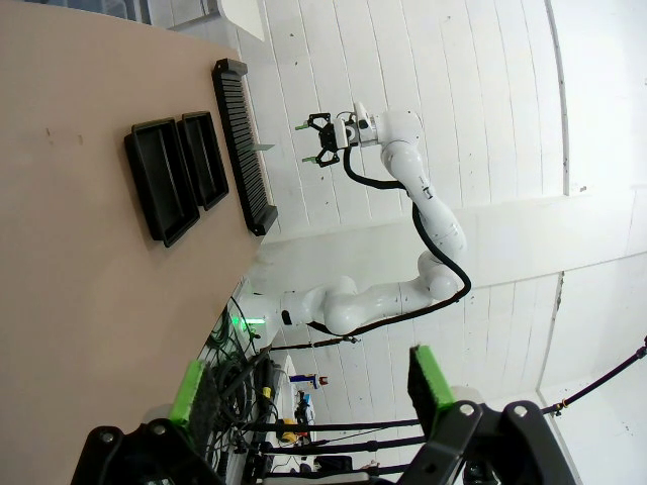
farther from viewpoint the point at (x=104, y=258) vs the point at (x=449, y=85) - The point at (x=449, y=85).
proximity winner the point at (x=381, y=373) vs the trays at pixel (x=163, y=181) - The trays at pixel (x=163, y=181).
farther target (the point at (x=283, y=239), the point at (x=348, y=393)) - The point at (x=348, y=393).
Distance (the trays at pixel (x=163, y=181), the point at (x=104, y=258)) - 0.7 feet.
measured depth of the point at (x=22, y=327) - 0.8 feet.
